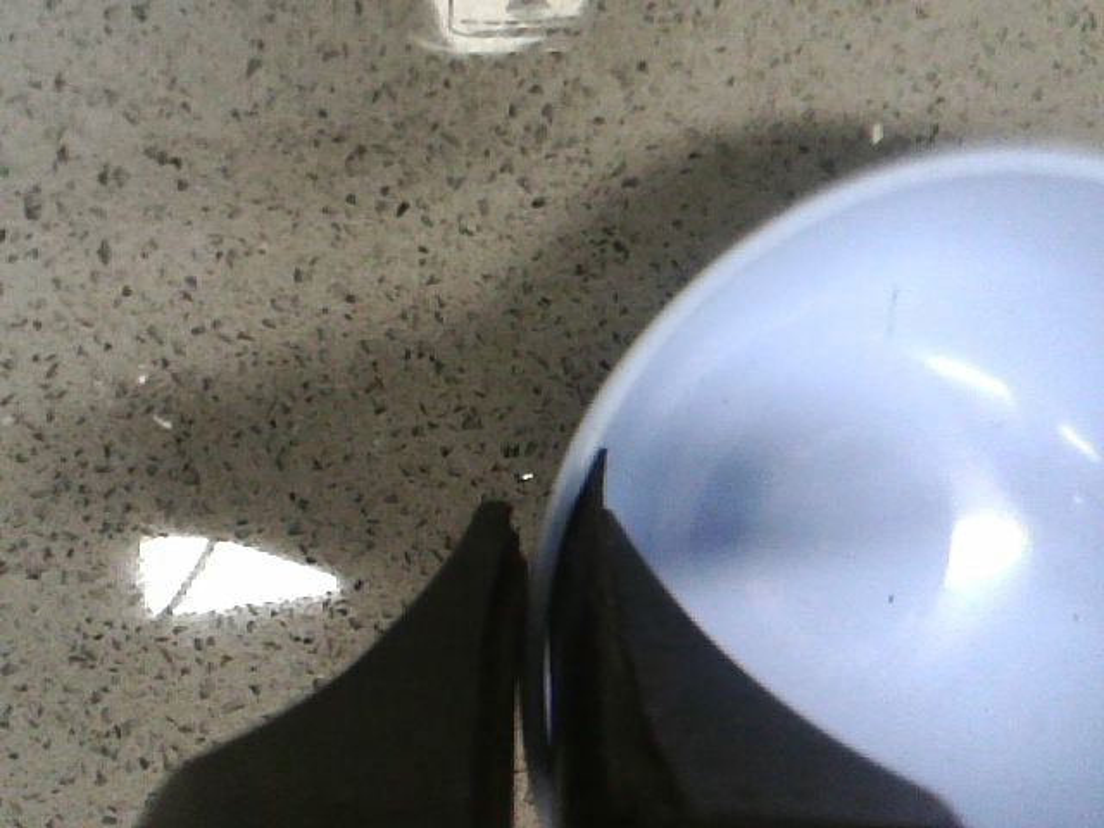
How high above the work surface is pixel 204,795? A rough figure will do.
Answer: It's 105 mm up.
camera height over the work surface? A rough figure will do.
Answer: The camera is at 161 mm.
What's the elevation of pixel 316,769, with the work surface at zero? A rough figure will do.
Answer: It's 102 mm up.
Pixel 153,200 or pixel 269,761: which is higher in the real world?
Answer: It's pixel 269,761.
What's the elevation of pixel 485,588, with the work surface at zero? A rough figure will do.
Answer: It's 68 mm up.
